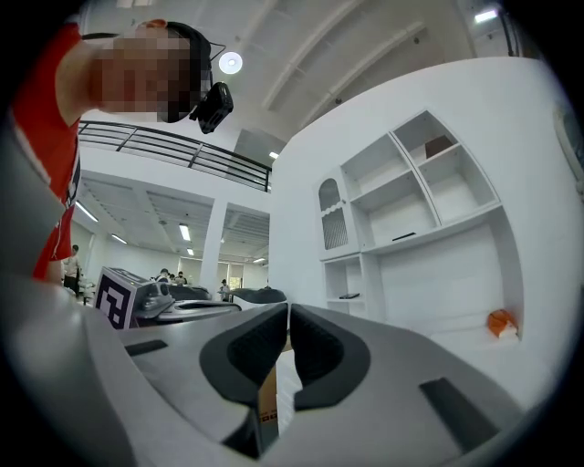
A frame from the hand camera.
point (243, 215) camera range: 246.4 centimeters
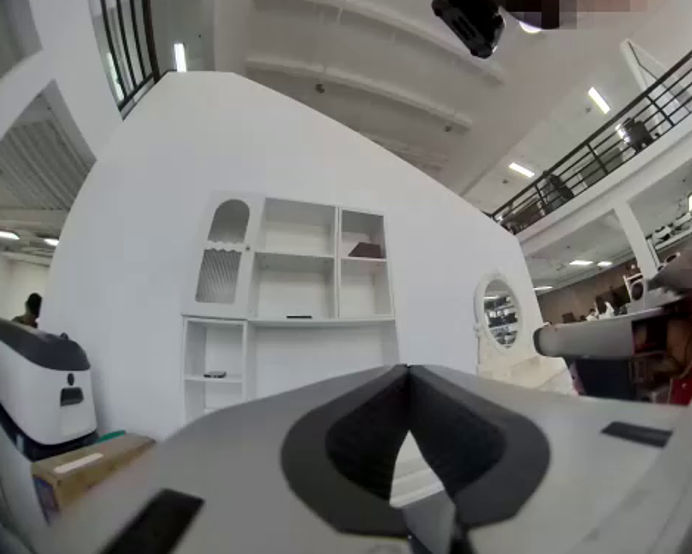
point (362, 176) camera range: 168.5 centimeters
